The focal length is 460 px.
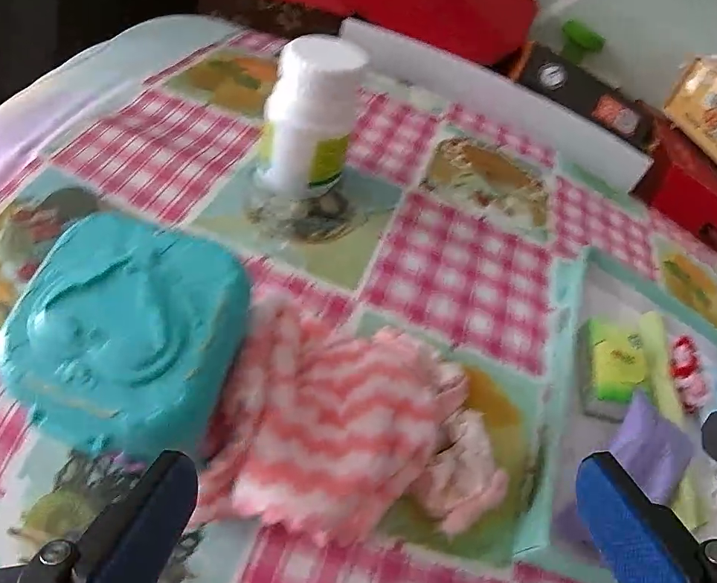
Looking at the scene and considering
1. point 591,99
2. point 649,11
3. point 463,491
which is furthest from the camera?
point 649,11

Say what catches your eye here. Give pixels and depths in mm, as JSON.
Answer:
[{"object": "teal lidded box", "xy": [126, 328], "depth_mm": 124}, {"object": "white bottle", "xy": [312, 112], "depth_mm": 249}]

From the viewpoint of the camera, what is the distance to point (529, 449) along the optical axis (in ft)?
0.729

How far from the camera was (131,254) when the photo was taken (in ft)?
0.459

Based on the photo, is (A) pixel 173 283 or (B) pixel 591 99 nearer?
(A) pixel 173 283

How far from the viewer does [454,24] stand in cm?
43.9

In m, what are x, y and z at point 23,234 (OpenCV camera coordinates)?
(-0.206, -0.039, 0.224)

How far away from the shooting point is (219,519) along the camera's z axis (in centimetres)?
17.1

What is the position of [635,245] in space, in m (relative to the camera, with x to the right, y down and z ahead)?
(0.262, -0.048, 0.376)

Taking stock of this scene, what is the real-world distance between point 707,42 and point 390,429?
32.34 inches

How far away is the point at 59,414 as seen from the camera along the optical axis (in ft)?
0.360

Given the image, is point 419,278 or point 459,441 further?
point 419,278

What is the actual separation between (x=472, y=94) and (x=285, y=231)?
32.0 centimetres

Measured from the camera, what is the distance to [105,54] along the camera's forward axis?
1.203 ft

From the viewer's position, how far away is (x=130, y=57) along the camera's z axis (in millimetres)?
369

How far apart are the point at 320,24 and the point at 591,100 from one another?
39.4cm

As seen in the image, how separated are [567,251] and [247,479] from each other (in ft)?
0.989

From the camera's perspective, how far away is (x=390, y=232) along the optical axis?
0.989 ft
